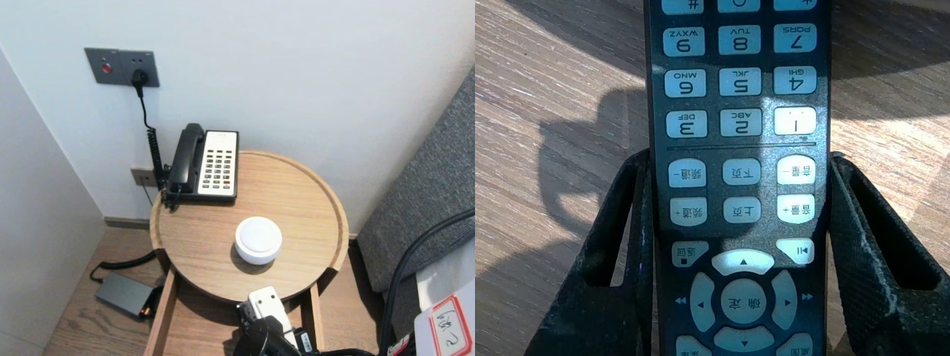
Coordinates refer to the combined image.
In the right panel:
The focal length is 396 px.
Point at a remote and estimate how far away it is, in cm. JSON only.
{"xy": [738, 89], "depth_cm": 8.9}
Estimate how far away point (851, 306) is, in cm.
7.9
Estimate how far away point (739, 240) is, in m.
0.091
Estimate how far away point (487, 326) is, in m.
0.144
